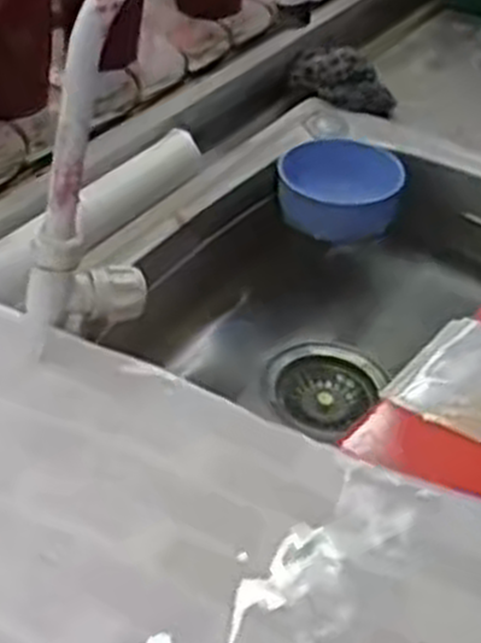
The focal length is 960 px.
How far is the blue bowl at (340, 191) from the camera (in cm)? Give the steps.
Opposite edges: (276, 184), (405, 184)
Actual span ~ 11.8 cm
Span in the image = 405 - 276 = 129 px
Distance from the camera = focal length * actual span / span in the image = 960 * 11.8 / 129 = 87.8 cm
